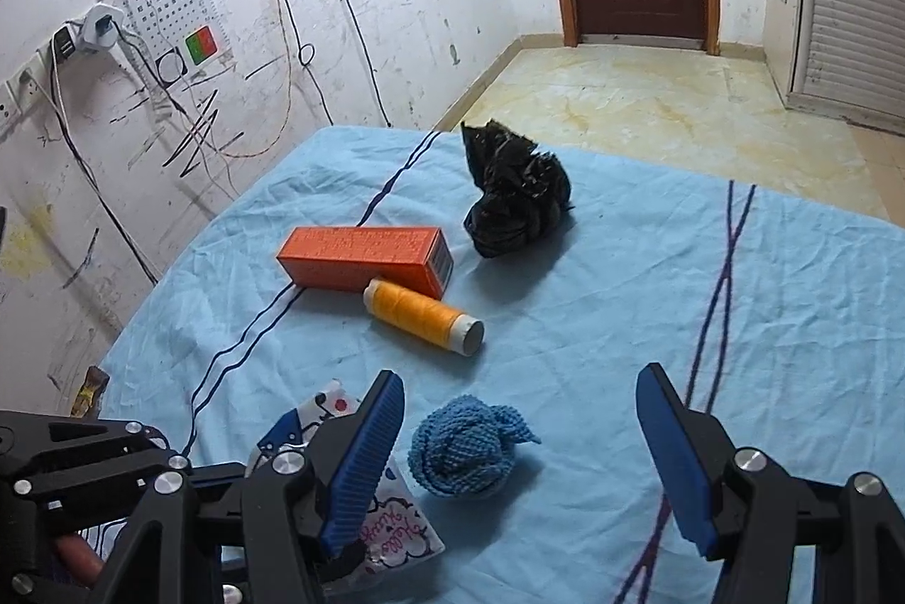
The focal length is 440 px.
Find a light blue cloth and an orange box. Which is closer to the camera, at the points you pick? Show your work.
Light blue cloth: pixel (859, 358), depth ≈ 13.9 cm
Orange box: pixel (319, 255), depth ≈ 19.8 cm
Depths: 13.9 < 19.8
Closer to the camera: light blue cloth
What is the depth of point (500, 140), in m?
0.20
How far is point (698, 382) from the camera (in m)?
0.15
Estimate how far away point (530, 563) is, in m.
0.12
